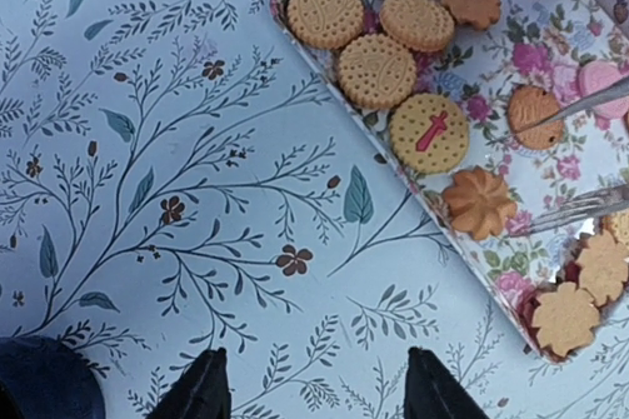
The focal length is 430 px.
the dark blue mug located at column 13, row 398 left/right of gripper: left
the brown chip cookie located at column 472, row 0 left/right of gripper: right
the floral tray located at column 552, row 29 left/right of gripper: right
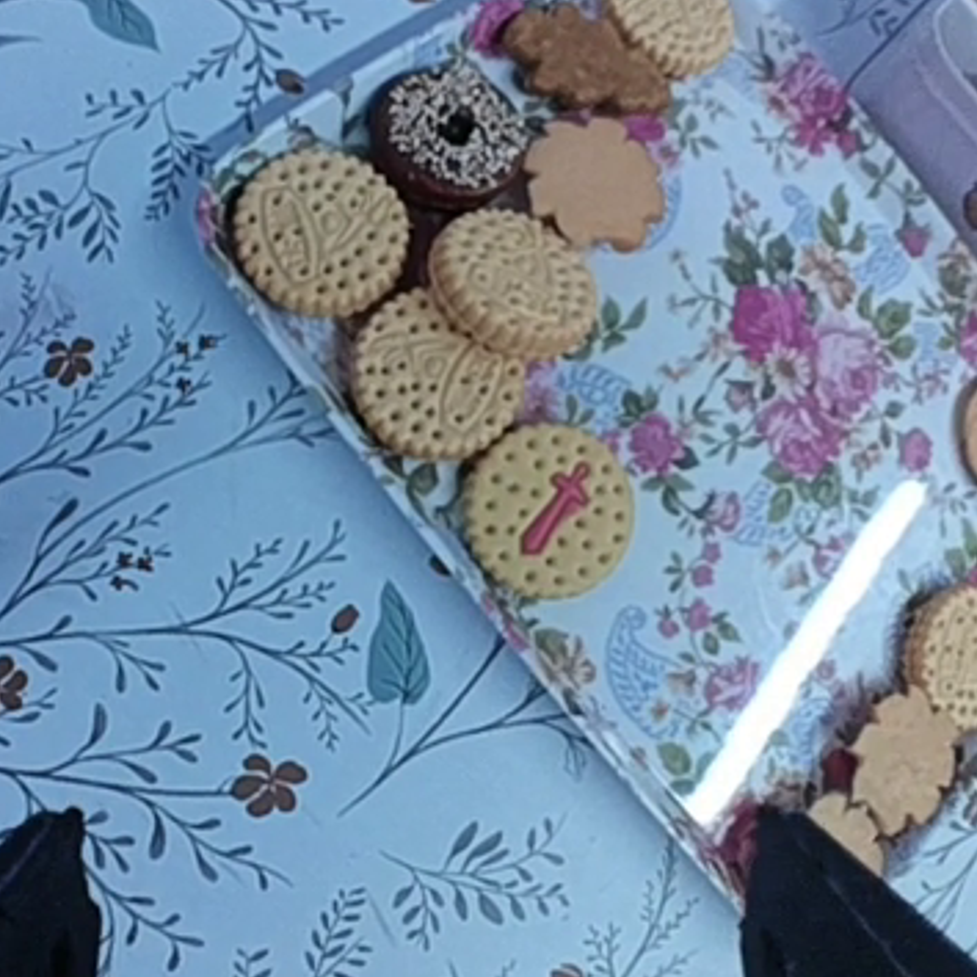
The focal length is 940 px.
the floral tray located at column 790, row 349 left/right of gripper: right
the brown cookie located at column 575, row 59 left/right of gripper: right
